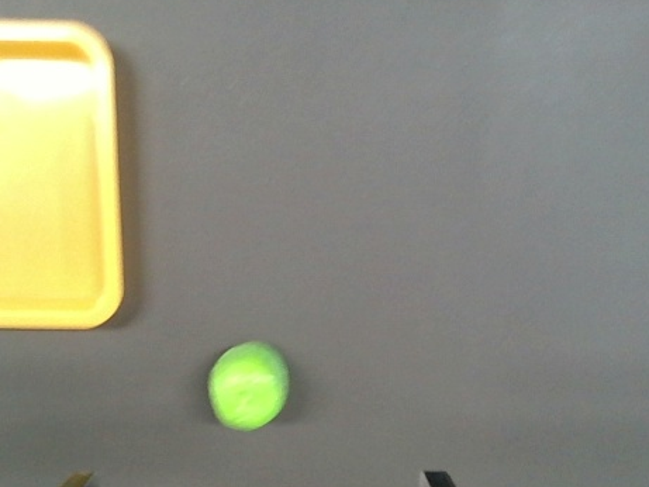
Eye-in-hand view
> Would the apple at pixel (249, 386) go between two walls 4 cm apart? Answer yes or no.
No.
> Estimate how far from the lens the tray at pixel (110, 171) is.
~48.1 cm.
> How far is the tray at pixel (110, 171) from the apple at pixel (249, 386)?
~22.7 cm.
